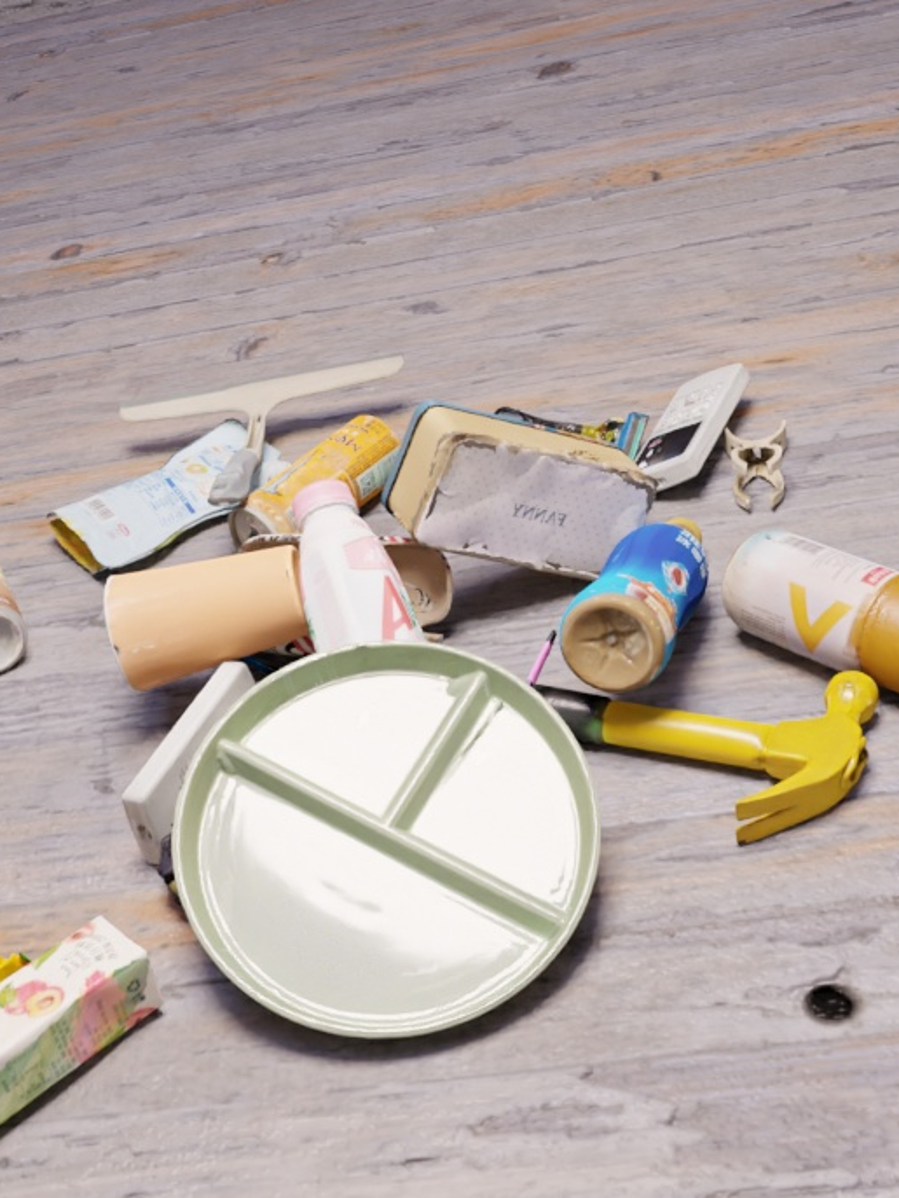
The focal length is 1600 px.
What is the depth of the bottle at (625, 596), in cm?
100.1
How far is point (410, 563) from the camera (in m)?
1.037
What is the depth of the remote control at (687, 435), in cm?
120.0
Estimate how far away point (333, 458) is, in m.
1.185
